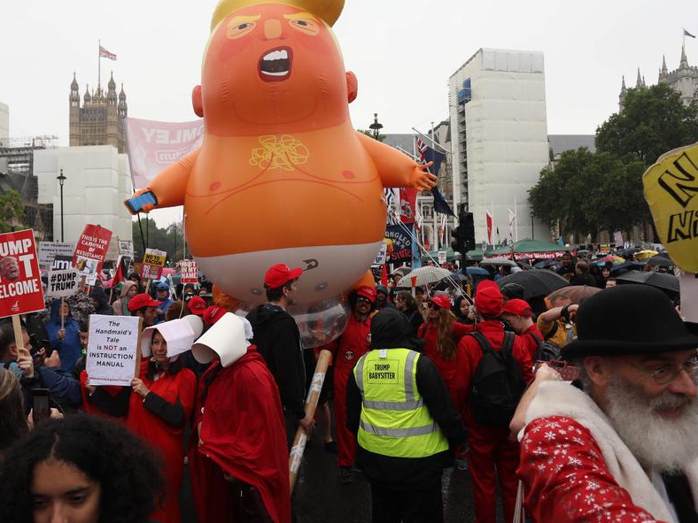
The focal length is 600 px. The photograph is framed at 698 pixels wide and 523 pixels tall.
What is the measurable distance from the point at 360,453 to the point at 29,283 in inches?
124

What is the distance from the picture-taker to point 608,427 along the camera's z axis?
154cm

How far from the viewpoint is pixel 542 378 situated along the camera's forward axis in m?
1.96

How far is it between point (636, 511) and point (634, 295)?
0.61 m

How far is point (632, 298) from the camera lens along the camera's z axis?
1.64 metres

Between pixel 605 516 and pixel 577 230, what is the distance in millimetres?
60256

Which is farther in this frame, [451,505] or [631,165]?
[631,165]

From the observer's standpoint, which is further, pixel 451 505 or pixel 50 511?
pixel 451 505

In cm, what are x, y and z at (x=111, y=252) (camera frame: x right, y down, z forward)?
(-1968, -74, 4837)

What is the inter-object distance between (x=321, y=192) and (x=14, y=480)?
4923 mm

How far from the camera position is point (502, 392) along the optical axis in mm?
4137

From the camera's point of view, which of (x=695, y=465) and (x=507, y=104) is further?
(x=507, y=104)

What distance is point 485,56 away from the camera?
5195 cm

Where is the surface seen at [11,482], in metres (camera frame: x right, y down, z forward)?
(-0.95, 0.62, 1.63)

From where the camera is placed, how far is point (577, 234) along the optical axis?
6470 centimetres

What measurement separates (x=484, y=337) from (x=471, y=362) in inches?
7.8

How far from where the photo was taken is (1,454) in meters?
2.31

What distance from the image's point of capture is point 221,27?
259 inches

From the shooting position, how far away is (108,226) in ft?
197

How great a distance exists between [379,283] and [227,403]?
32.0 feet

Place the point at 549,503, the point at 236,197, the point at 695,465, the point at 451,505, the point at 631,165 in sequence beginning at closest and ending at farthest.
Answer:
the point at 549,503 → the point at 695,465 → the point at 451,505 → the point at 236,197 → the point at 631,165

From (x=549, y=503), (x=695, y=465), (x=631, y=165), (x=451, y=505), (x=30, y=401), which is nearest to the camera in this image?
(x=549, y=503)

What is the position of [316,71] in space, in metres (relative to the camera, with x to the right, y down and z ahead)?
(-0.35, -2.05, 6.44)
